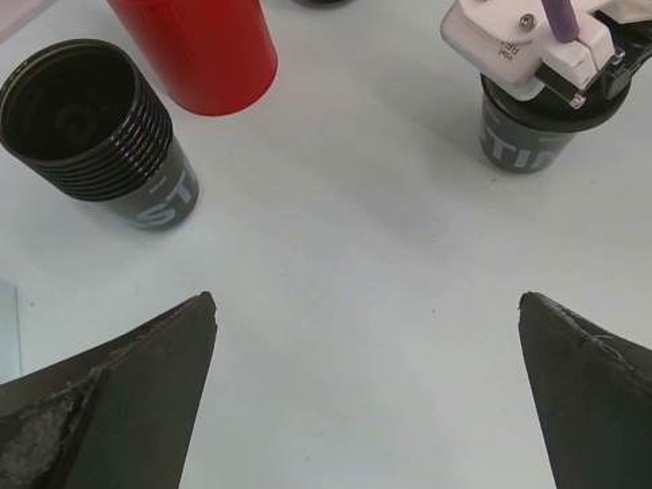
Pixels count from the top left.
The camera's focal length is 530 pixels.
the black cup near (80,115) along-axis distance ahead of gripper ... 221 mm
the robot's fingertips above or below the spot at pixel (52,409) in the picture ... above
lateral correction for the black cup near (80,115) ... 199 mm left
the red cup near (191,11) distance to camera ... 360 mm
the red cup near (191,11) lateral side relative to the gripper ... left
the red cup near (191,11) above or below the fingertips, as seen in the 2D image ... above
